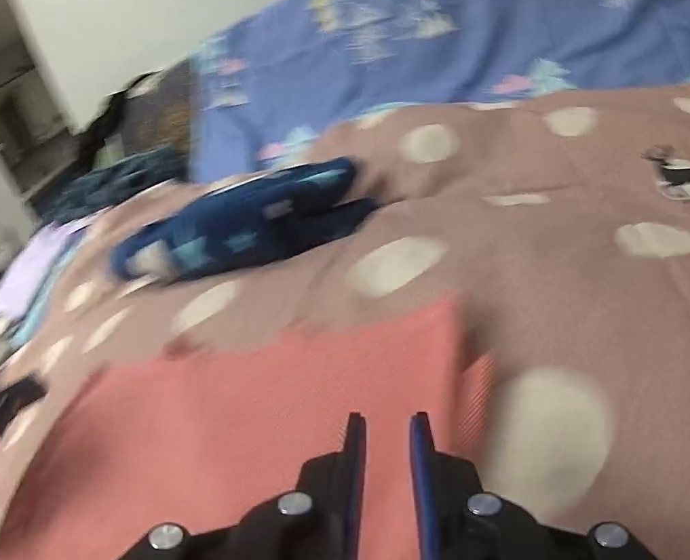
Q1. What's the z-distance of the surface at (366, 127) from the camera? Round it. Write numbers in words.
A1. twenty-seven inches

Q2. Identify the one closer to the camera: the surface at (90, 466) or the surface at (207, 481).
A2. the surface at (207, 481)

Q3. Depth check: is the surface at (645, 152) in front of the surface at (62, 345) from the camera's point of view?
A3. yes

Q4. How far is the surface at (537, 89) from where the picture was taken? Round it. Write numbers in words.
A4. twenty-nine inches

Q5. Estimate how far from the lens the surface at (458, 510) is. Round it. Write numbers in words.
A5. three inches

